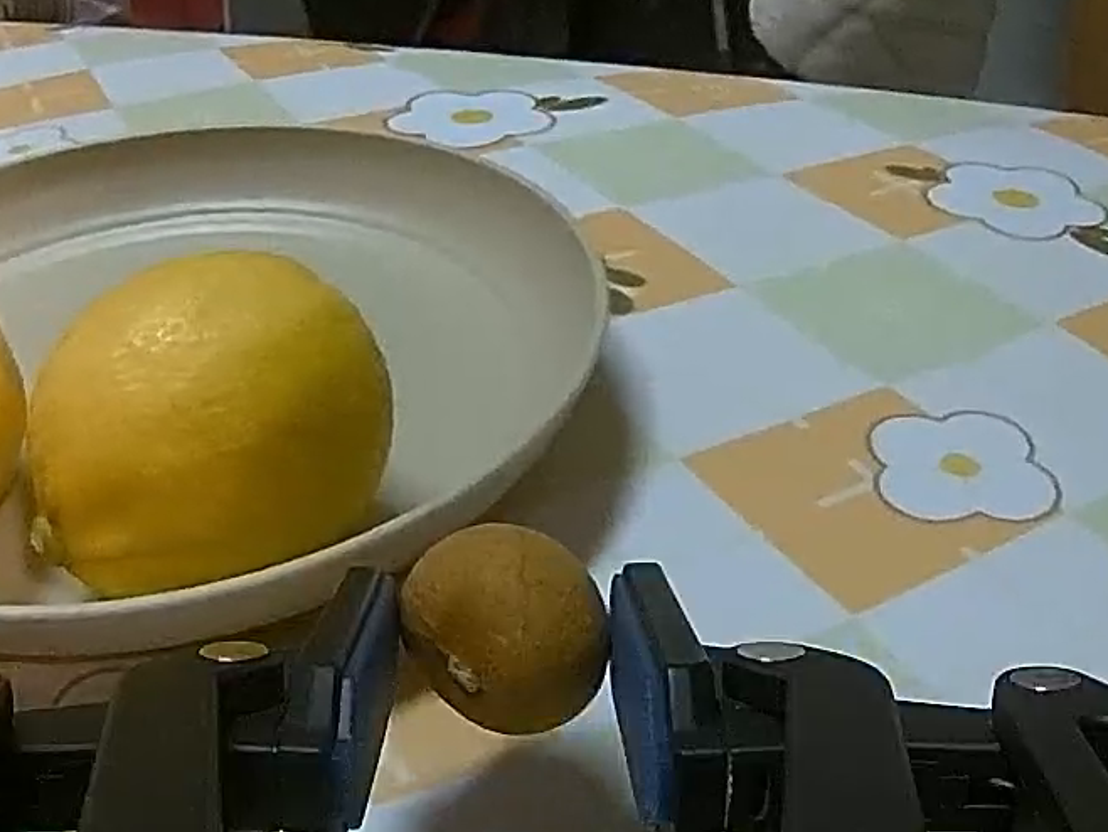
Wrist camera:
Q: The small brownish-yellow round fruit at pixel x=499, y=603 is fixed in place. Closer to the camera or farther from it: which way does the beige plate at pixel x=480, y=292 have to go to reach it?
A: closer
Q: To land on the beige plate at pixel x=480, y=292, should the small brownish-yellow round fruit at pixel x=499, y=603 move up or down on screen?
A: up
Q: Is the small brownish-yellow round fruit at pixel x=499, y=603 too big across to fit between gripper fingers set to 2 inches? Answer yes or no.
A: no
